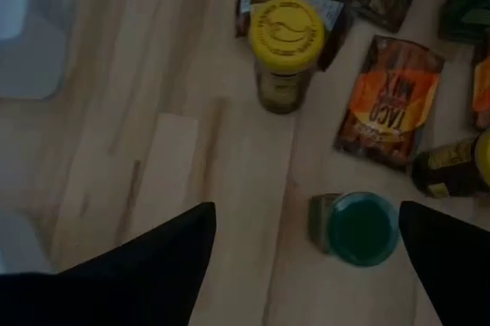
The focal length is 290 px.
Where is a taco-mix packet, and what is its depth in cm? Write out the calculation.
Location: (390, 100)
Opposite edges: (371, 159), (411, 42)
Span in pixels = sqrt((411 - 371)^2 + (159 - 42)^2) = 124 px
True span ≈ 12.4 cm
Depth = focal length * true span / span in pixels = 290 * 12.4 / 124 = 29.0 cm
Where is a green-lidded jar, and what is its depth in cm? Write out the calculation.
Location: (362, 229)
Opposite edges: (353, 192), (353, 265)
Span in pixels = 265 - 192 = 73 px
True span ≈ 4.5 cm
Depth = focal length * true span / span in pixels = 290 * 4.5 / 73 = 17.9 cm
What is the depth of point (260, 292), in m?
0.269
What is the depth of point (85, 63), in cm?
29.3
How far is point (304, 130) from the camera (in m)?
0.291
